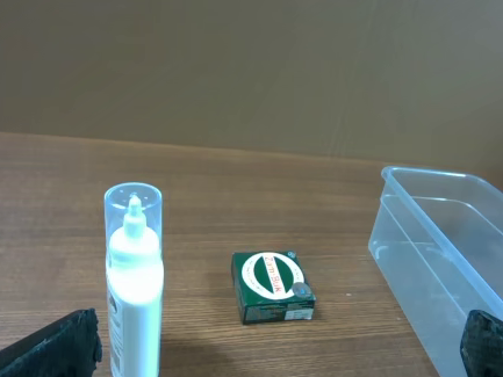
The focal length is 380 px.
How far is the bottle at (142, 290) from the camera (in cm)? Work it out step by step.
Real size ≈ 2.9 cm
Edge pixels: (107, 290), (162, 290)
Size in pixels = 162 - 107 = 55 px
Distance = focal length · real size / size in pixels = 380 · 2.9 / 55 = 20.0 cm
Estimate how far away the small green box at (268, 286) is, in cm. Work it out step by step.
Real size ≈ 6.3 cm
Edge pixels: (235, 289), (307, 284)
Size in pixels = √((307 - 235)² + (289 - 284)²) = 72 px
Distance = focal length · real size / size in pixels = 380 · 6.3 / 72 = 33.2 cm
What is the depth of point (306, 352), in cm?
29.9
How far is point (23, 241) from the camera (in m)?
0.355
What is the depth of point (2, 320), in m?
0.279
